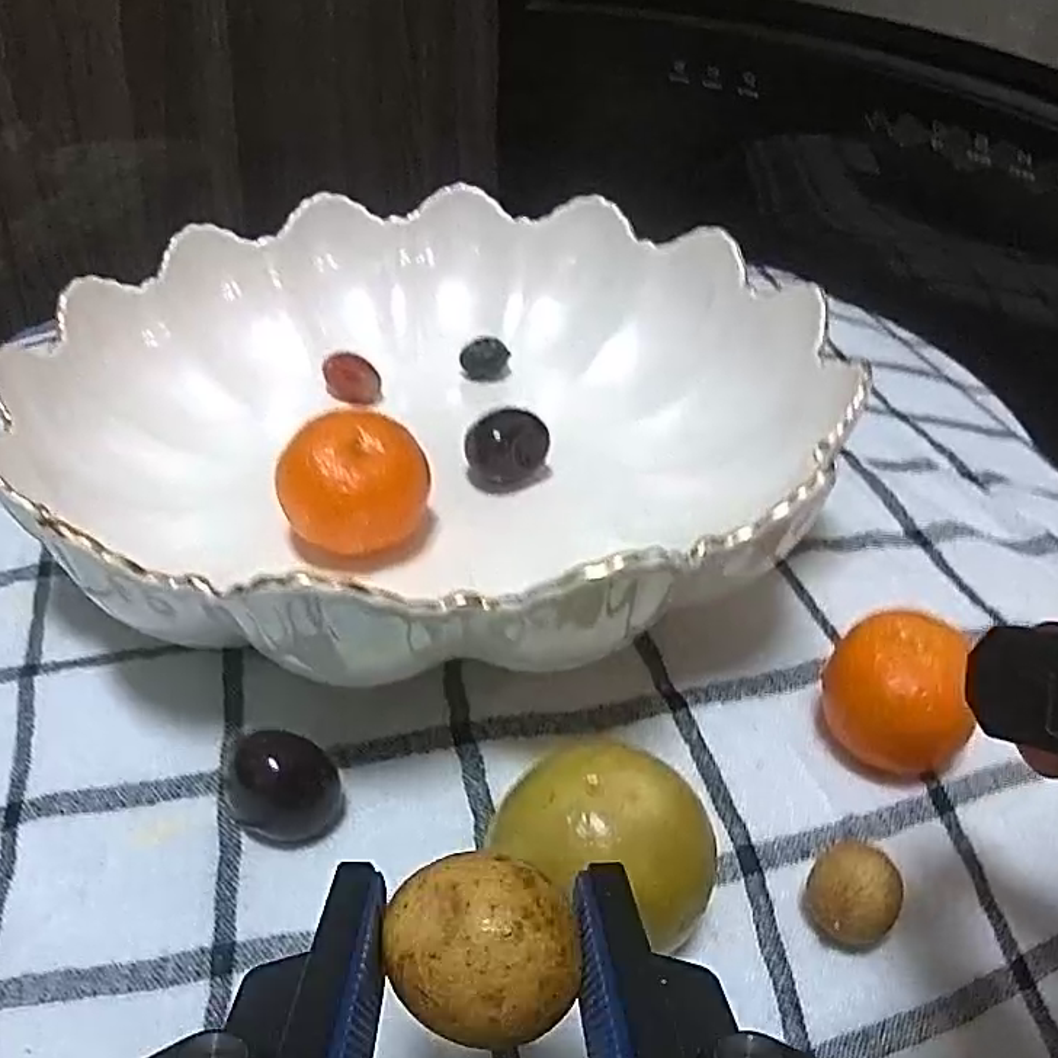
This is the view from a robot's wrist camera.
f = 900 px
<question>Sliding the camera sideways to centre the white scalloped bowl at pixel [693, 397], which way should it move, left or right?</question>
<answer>right</answer>
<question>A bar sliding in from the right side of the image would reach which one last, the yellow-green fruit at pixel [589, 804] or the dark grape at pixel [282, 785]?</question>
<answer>the dark grape</answer>
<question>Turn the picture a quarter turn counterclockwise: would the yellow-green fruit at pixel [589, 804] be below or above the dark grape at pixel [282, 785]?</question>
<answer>above</answer>
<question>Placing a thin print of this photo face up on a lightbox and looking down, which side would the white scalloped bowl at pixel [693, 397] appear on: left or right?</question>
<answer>right</answer>
